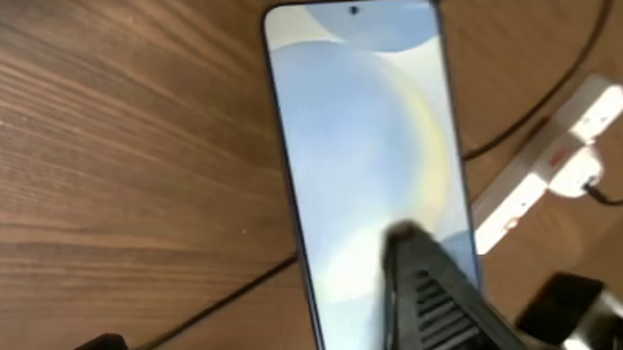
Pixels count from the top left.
| point (x=423, y=249) distance from lens (centimetres) | 19.5 |
| depth of point (x=511, y=175) (centimetres) | 44.6 |
| 3D dist point (x=119, y=141) to point (x=549, y=196) (centimetres) | 46.1 |
